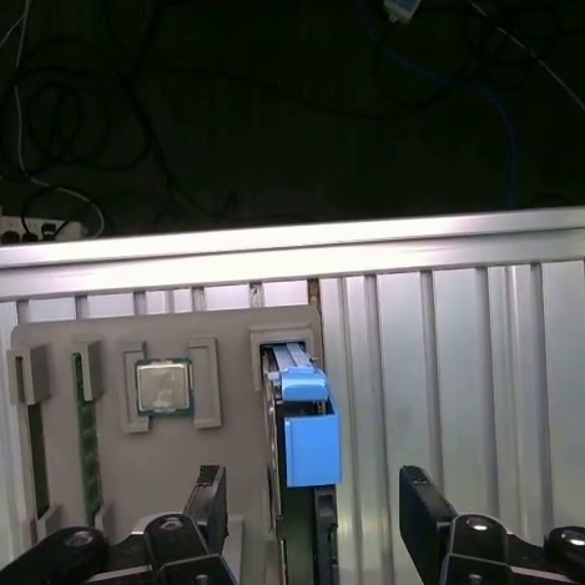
the processor chip - width = 4 centimetres.
range to the grey tray = 33 centimetres.
the processor chip distance to camera = 32 centimetres.
